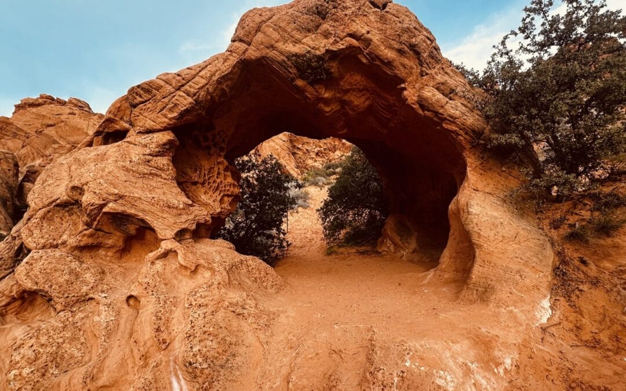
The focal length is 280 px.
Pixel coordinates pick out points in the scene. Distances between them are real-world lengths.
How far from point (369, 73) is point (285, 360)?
6.37 meters

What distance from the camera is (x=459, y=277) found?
18.9 feet

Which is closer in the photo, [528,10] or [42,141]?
[528,10]

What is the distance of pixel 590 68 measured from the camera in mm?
5320

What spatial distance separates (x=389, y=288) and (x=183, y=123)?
614 centimetres

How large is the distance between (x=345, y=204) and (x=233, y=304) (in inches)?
371

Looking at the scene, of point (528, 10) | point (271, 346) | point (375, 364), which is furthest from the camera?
point (528, 10)

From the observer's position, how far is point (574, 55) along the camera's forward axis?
5.56 meters

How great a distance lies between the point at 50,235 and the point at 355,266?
7.37 m

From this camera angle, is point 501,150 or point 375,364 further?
point 501,150

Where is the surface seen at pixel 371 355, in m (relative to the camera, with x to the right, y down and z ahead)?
(0.71, 1.93, 3.33)

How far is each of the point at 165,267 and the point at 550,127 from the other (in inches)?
291

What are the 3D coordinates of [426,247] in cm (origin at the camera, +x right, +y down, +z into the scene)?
(403, 182, 977)

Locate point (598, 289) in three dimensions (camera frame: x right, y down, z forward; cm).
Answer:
(431, 143, 417)

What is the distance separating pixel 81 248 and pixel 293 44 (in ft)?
19.3

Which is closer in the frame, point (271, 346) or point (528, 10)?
point (271, 346)

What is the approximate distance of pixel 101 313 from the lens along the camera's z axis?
3.79 m

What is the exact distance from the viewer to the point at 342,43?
6445 millimetres

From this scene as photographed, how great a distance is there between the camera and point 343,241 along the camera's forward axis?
13.0m

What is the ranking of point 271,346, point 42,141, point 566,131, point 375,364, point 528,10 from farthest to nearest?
point 42,141 → point 528,10 → point 566,131 → point 271,346 → point 375,364

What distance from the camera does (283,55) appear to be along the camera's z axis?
6.47m

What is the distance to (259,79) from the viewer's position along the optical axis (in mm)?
7043

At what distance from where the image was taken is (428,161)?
26.7 ft
